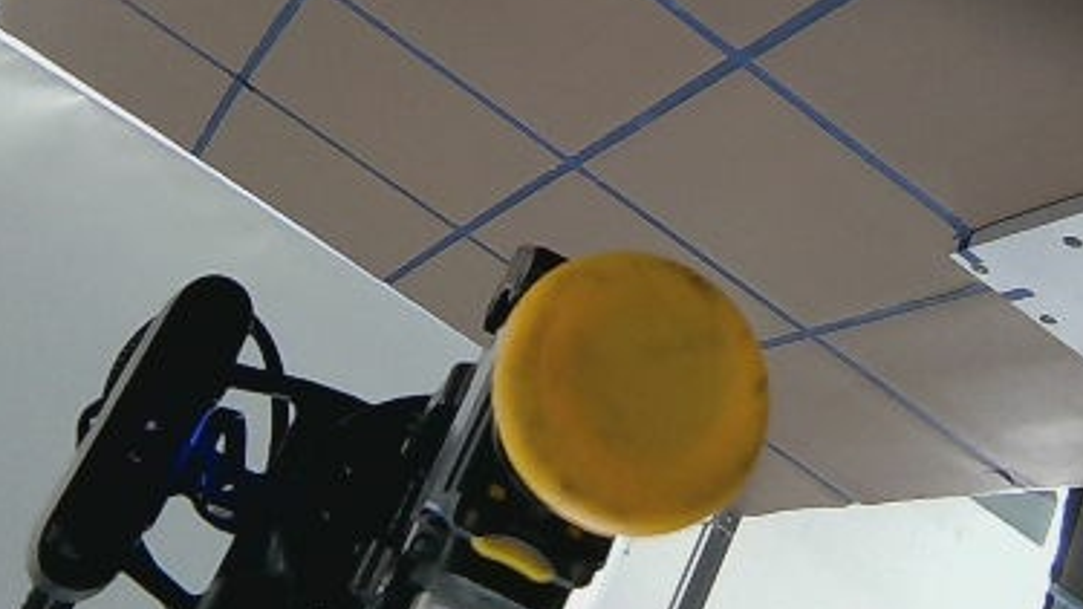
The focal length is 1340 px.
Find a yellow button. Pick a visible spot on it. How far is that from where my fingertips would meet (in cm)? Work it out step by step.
Where the fingertips would meet: pixel (688, 599), depth ≈ 16.0 cm
Yellow button: pixel (631, 376), depth ≈ 16.4 cm
Forward = object depth − fingertip depth = 16.4 − 16.0 = 0.4 cm
Right of the fingertips ≈ -0.7 cm
Down from the fingertips ≈ -2.6 cm
Distance = √(forward² + right² + down²) = √(0.4² + (-0.7)² + (-2.6)²) = 2.7 cm
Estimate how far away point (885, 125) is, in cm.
81.1
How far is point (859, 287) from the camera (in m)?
0.987
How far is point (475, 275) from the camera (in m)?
1.304
